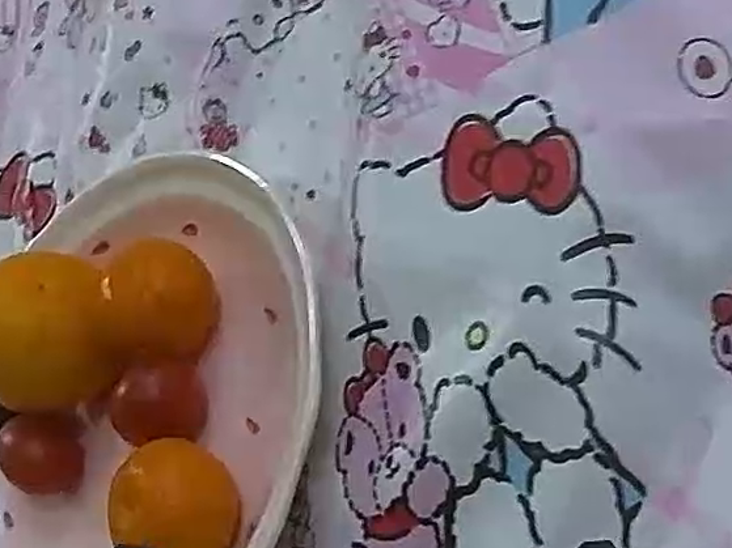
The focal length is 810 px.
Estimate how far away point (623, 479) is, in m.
0.18
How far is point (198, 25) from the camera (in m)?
0.33
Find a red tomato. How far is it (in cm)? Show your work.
Position in the image: (159, 402)
Edge pixels: (111, 406), (206, 397)
Apparent size = sqrt((206 - 111)**2 + (406 - 397)**2) = 95 px
Physical size ~ 3.3 cm
Depth = focal length * physical size / apparent size = 810 * 3.3 / 95 = 28.1 cm
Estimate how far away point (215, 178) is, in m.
0.28
